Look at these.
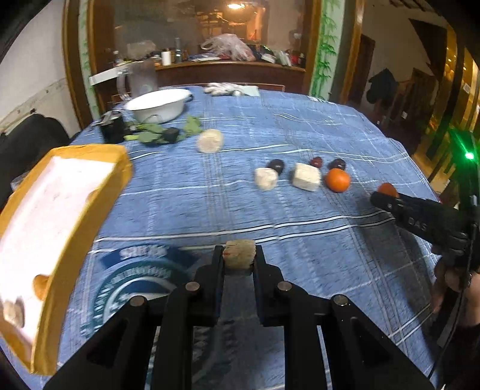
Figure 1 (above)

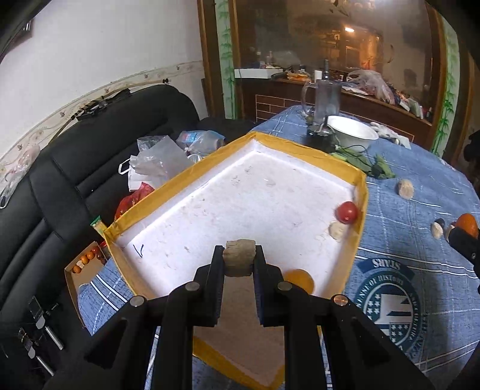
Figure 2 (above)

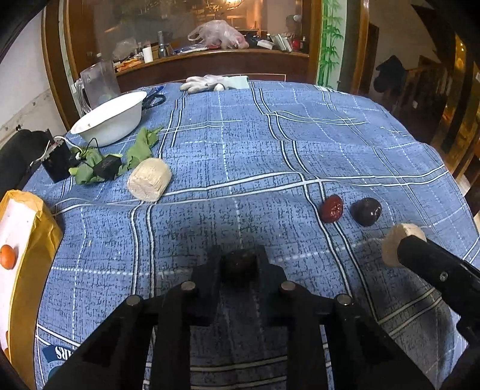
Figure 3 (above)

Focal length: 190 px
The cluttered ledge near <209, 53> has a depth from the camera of 55.1 cm.
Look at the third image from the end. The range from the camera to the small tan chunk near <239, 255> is 10.4 cm.
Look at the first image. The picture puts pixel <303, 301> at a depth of 6.4 cm.
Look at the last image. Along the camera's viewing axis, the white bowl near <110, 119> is 19.8 cm out.
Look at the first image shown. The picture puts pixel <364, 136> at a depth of 37.5 cm.
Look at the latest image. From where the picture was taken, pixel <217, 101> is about 31.3 cm away.
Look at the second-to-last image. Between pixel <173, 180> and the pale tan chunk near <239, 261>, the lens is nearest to the pale tan chunk near <239, 261>.
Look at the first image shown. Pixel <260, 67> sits 71.2 cm from the camera.
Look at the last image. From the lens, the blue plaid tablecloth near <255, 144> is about 21.4 cm away.
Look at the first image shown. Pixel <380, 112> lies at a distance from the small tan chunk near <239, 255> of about 359.3 cm.
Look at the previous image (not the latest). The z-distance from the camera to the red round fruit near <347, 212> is 21.6 cm.
